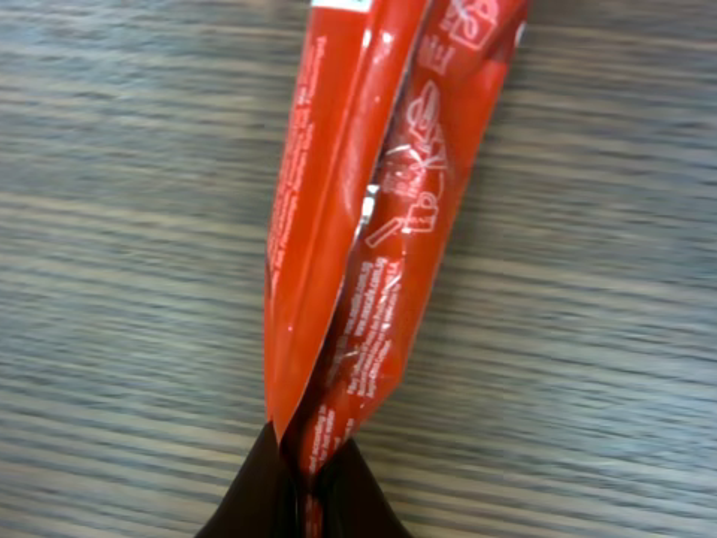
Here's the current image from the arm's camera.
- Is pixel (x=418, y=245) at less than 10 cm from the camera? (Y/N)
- Y
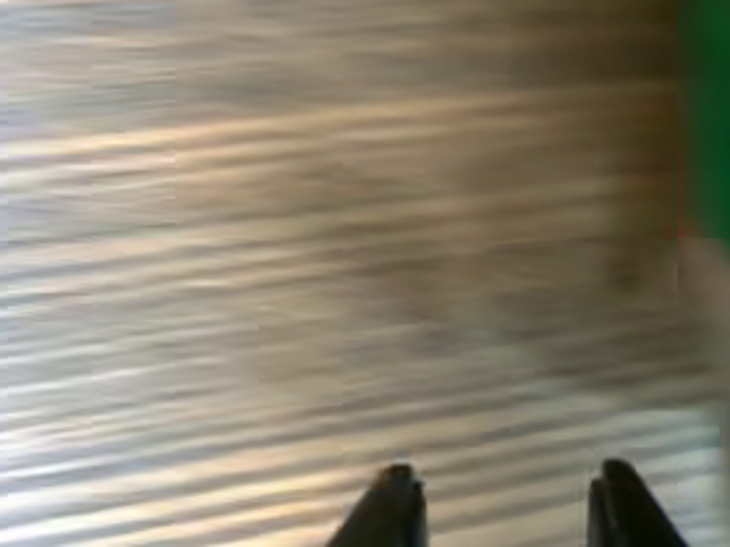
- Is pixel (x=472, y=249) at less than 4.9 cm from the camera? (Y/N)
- N
